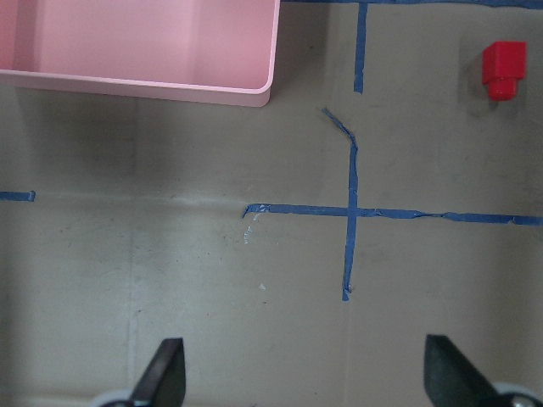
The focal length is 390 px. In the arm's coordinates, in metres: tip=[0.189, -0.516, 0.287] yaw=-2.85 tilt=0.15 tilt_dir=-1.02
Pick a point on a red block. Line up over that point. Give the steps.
Red block: at (504, 58)
Where the gripper would land: (295, 261)
Gap right in the image: about 0.219 m
Gap up in the image: about 0.210 m
Image right, in the arm's axes = (cos(yaw), sin(yaw)) = (cos(-2.85), sin(-2.85)) = (-0.958, -0.287)
Image up, in the arm's axes = (-sin(yaw), cos(yaw)) = (0.287, -0.958)
Move = gap right * image right + gap up * image up = 0.219 * (-0.958, -0.287) + 0.210 * (0.287, -0.958) = (-0.150, -0.264) m
Target = tip + move = (0.189, -0.516) + (-0.150, -0.264) = (0.039, -0.780) m
Distance to move = sqrt((-0.150)^2 + (-0.264)^2) = 0.304 m
Lined up to begin with (within 0.02 m)? 0.304 >= 0.02, so no
